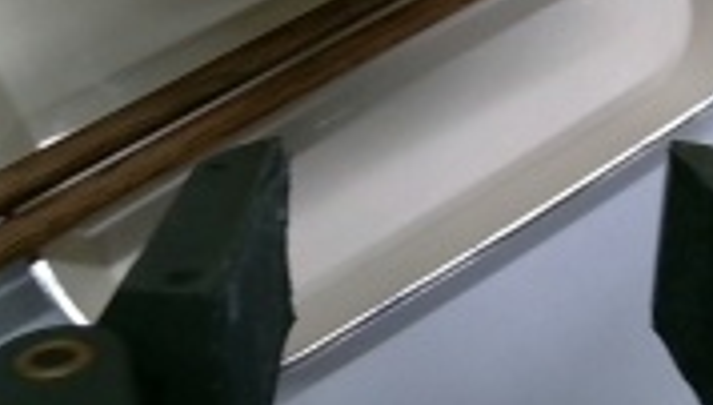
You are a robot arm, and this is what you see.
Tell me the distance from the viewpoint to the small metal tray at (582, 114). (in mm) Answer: 176 mm
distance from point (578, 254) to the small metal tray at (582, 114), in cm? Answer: 2.9 cm
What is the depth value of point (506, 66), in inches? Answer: 6.9 in
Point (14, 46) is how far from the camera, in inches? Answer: 6.4 in
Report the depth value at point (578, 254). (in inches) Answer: 6.8 in
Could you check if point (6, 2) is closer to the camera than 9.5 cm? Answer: no
